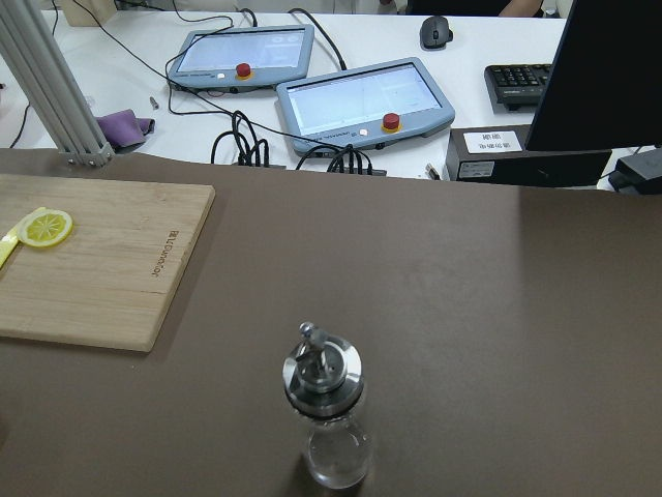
Give me the range from the camera to point (167, 367).
(a) 28.6 inches
(b) 19.5 inches
Answer:
(b) 19.5 inches
Point (206, 179) closer than 60 inches to the lens?
(a) No
(b) Yes
Answer:
(b) Yes
Work out how far point (502, 298) is from the camera's viewpoint.
(a) 20.5 inches
(b) 10.0 inches
(c) 4.8 inches
(d) 42.3 inches
Answer:
(a) 20.5 inches
Could you estimate how far point (95, 298) is from the camera?
(a) 39.2 inches
(b) 11.3 inches
(c) 72.9 inches
(d) 21.1 inches
Answer:
(d) 21.1 inches
Tell me the distance from the viewpoint to point (273, 48).
(a) 15.1 inches
(b) 40.9 inches
(c) 24.8 inches
Answer:
(b) 40.9 inches
